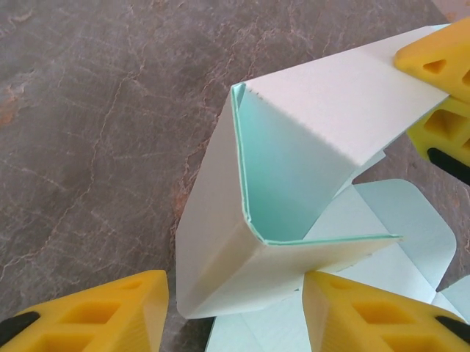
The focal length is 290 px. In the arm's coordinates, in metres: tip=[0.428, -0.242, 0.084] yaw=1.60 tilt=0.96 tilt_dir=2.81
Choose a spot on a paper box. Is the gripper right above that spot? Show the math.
Paper box: pixel (299, 128)
Where the gripper would land: (235, 283)
Offset right in the picture ≈ -0.004 m
Offset up in the picture ≈ 0.032 m
Picture right, in the arm's axes = (cos(yaw), sin(yaw)) = (cos(1.60), sin(1.60)) = (-0.029, 1.000)
Picture up, in the arm's axes = (-sin(yaw), cos(yaw)) = (-1.000, -0.029)
Move = offset right × picture right + offset up × picture up = -0.004 × (-0.029, 1.000) + 0.032 × (-1.000, -0.029) = (-0.032, -0.005) m
Goal = tip + move = (0.428, -0.242) + (-0.032, -0.005) = (0.396, -0.247) m
Length of the move = √((-0.032)² + (-0.005)²) = 0.032 m
Lined up (within 0.02 m)? 0.032 ≥ 0.02, so no
